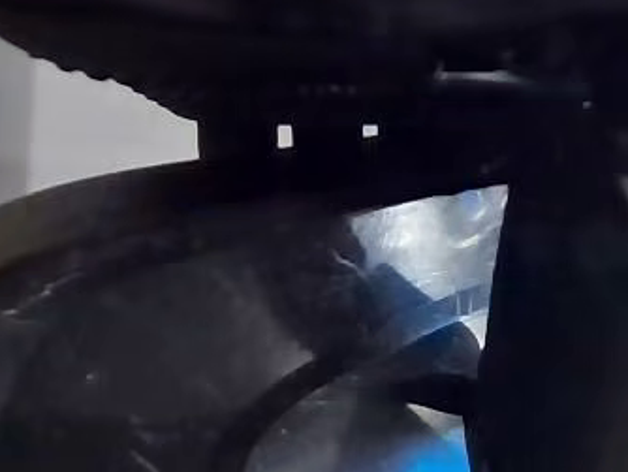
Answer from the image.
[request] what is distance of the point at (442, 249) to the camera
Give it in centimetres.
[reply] 9.6 centimetres
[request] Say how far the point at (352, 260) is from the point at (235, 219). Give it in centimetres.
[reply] 2.7 centimetres
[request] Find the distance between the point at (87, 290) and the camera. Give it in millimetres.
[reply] 87 millimetres
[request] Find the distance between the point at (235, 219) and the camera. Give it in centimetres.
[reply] 7.6 centimetres
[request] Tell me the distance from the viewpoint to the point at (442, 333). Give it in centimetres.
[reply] 10.3 centimetres
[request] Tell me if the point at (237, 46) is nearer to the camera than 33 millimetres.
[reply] no
